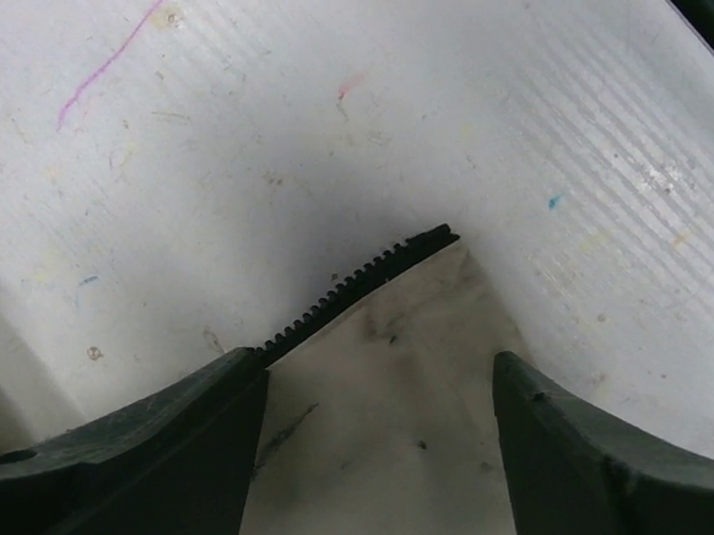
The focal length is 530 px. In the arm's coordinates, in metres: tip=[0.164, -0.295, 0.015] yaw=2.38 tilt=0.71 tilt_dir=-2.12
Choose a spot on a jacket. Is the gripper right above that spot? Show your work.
Jacket: pixel (391, 417)
Going straight down, the gripper lands at: (379, 355)
Offset right in the picture ≈ 0.004 m
Offset up in the picture ≈ -0.018 m
Picture right, in the arm's axes = (cos(yaw), sin(yaw)) = (cos(2.38), sin(2.38)) = (-0.724, 0.690)
Picture up, in the arm's axes = (-sin(yaw), cos(yaw)) = (-0.690, -0.724)
Move = offset right × picture right + offset up × picture up = 0.004 × (-0.724, 0.690) + (-0.018) × (-0.690, -0.724) = (0.010, 0.016) m
Target = tip + move = (0.164, -0.295) + (0.010, 0.016) = (0.174, -0.279) m
Distance to move = √(0.010² + 0.016²) = 0.019 m
Lined up (within 0.02 m)? 0.019 < 0.02, so yes
